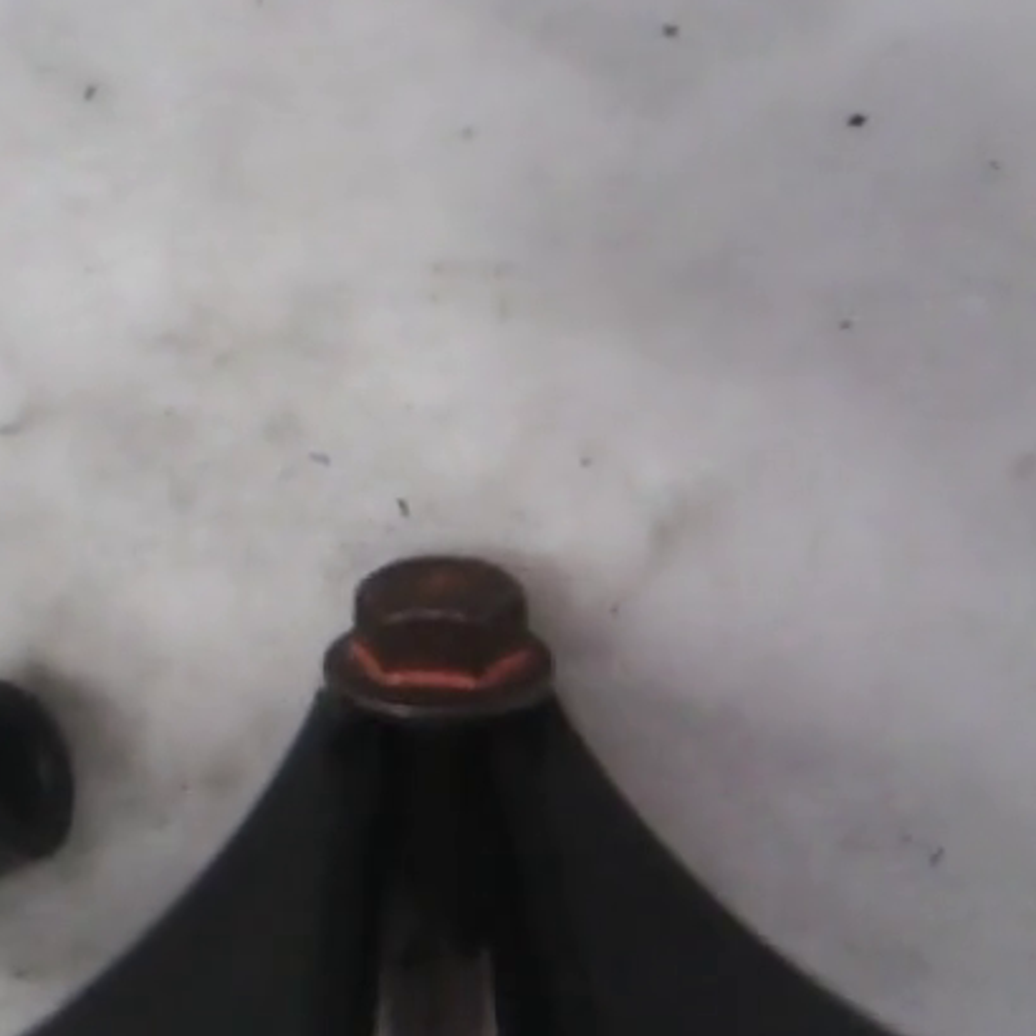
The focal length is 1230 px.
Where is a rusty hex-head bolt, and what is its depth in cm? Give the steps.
Position in the image: (440, 638)
Edge pixels: (342, 639), (539, 639)
Size in the image = 539 − 342 = 197 px
Physical size ≈ 1.7 cm
Distance from the camera = focal length × physical size / size in the image = 1230 × 1.7 / 197 = 10.6 cm
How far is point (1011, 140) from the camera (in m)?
0.10
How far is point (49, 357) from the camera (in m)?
0.11
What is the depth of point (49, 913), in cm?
12.4
